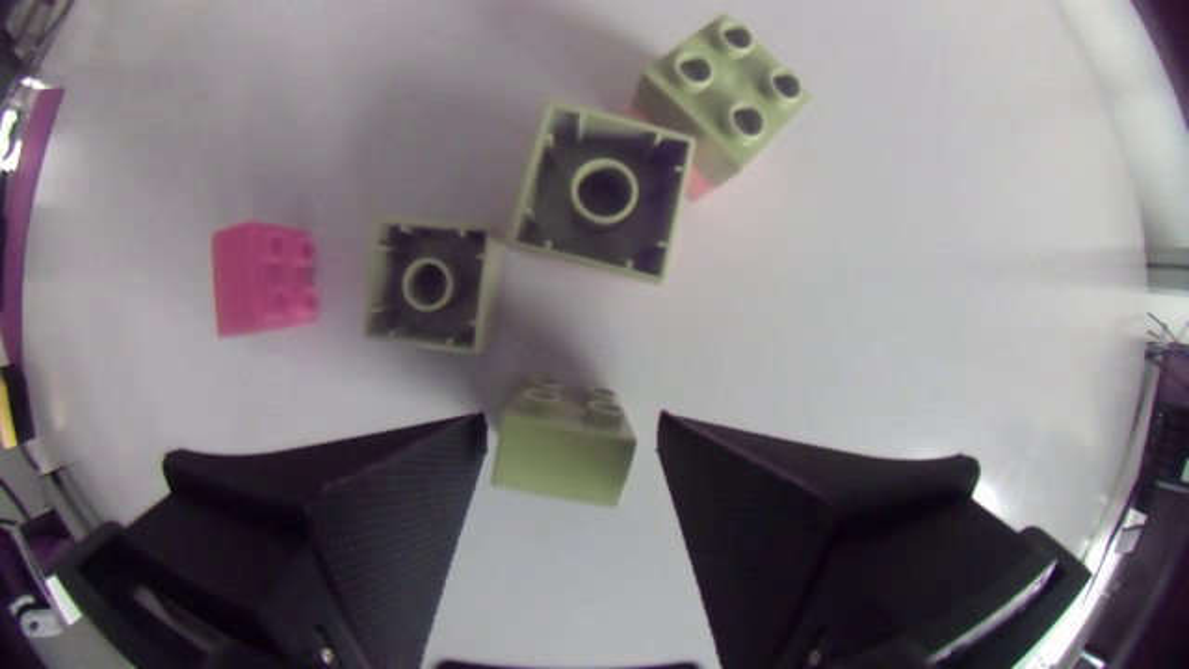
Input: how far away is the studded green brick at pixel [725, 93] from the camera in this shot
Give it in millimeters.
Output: Relative to the camera, the studded green brick at pixel [725, 93] sits at a depth of 82 mm.
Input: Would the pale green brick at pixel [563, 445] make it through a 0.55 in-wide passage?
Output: no
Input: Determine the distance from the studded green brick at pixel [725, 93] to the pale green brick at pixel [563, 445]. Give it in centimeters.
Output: Straight-line distance, the studded green brick at pixel [725, 93] to the pale green brick at pixel [563, 445]: 8.8 cm.
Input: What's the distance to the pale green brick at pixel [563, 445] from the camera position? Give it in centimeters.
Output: The pale green brick at pixel [563, 445] appears at a camera distance of 9.3 cm.
